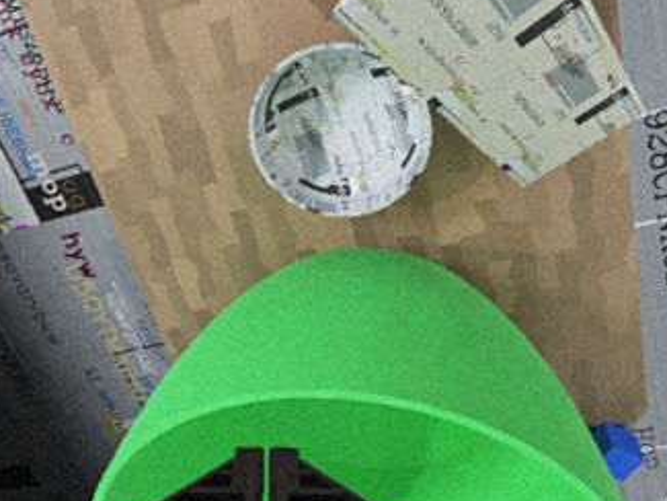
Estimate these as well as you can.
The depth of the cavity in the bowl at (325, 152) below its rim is 3.3cm.
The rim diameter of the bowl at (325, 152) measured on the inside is 8.9cm.
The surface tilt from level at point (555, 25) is 38 deg.
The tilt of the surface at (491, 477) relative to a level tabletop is 71 deg.
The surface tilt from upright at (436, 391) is 1 deg.
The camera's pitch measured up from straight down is 31 deg.
